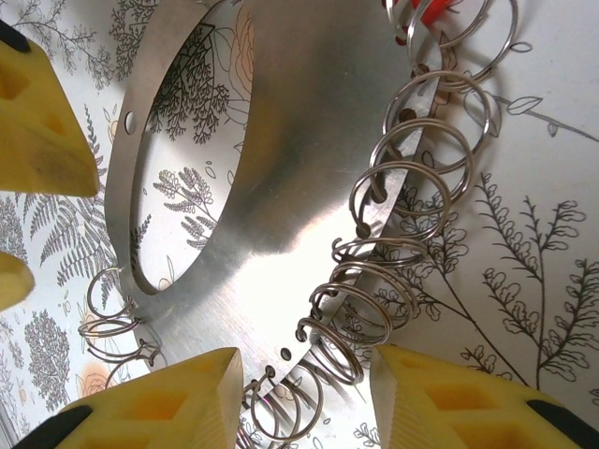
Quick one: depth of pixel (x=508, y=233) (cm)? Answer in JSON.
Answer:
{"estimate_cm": 8.2}
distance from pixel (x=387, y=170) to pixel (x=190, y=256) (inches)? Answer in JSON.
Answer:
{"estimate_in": 3.3}
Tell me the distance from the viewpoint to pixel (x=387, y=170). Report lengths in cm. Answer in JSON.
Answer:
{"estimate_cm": 9.0}
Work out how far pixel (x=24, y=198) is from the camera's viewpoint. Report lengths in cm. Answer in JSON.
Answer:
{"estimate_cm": 21.6}
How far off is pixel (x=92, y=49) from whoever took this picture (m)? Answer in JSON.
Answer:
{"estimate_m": 0.165}
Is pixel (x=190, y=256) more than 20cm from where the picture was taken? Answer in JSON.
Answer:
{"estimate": false}
